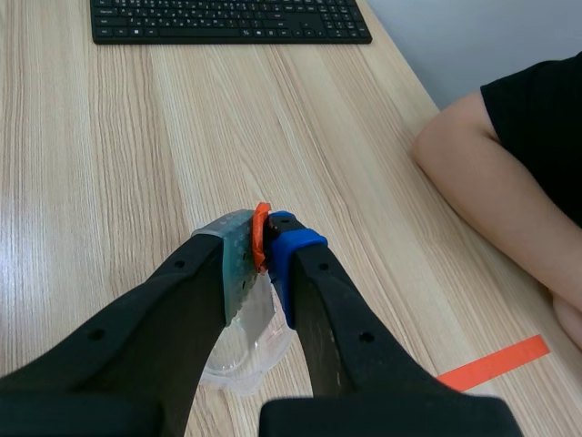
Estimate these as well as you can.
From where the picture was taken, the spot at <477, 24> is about 61 cm away.
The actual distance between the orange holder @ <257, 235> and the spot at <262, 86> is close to 41 cm.
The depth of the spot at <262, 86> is 48 cm.
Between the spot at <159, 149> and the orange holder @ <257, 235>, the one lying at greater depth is the spot at <159, 149>.
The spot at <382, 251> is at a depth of 39 cm.
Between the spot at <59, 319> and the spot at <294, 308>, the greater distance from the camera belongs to the spot at <59, 319>.
